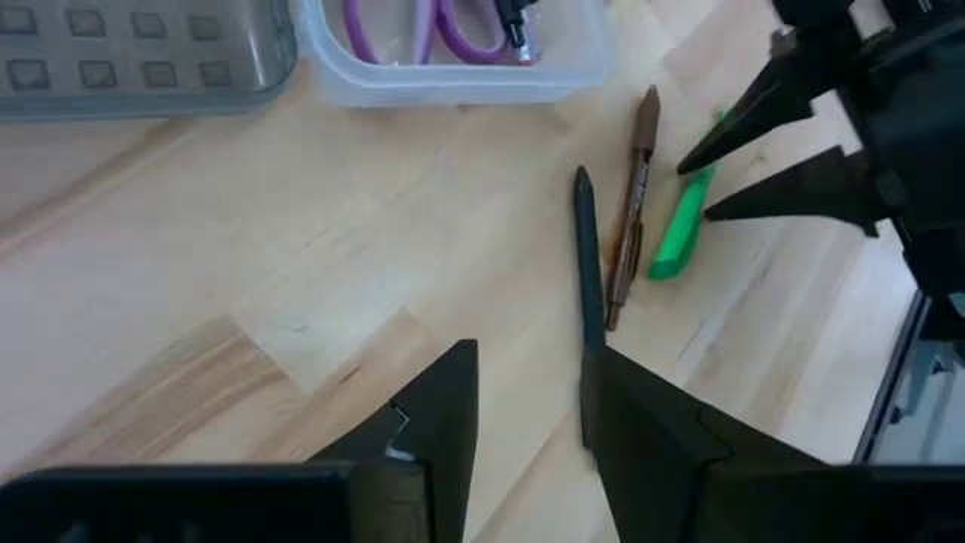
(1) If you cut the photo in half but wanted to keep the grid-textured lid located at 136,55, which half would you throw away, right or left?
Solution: right
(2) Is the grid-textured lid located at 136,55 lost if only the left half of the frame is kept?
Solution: no
